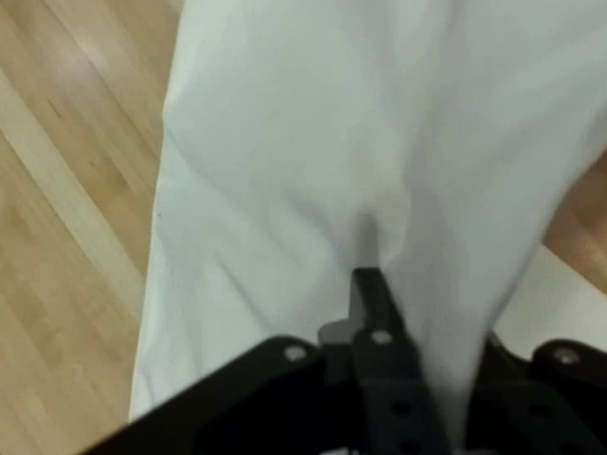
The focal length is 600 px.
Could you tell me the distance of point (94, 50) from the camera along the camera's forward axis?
302mm

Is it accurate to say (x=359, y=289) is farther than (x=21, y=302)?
No

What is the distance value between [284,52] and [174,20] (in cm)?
9.6

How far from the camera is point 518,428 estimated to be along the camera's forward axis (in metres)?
0.092

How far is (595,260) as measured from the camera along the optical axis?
0.226m

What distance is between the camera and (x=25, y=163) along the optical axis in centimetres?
33.7

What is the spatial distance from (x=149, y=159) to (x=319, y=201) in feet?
0.423

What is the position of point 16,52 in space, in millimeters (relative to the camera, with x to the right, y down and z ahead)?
(-155, -95, 325)

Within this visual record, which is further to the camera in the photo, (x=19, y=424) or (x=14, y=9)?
(x=19, y=424)

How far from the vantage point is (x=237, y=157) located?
220 millimetres

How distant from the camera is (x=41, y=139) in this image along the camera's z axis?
0.329 metres

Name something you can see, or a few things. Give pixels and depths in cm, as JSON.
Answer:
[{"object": "cloth", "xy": [289, 140], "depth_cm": 21.0}]

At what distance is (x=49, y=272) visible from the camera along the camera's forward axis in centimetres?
34.6

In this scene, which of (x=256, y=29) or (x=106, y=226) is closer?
(x=256, y=29)

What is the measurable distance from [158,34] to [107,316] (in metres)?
0.154

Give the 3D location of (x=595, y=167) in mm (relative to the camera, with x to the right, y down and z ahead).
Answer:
(103, -21, 219)

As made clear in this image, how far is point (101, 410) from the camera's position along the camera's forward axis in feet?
1.146

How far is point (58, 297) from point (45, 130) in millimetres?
96
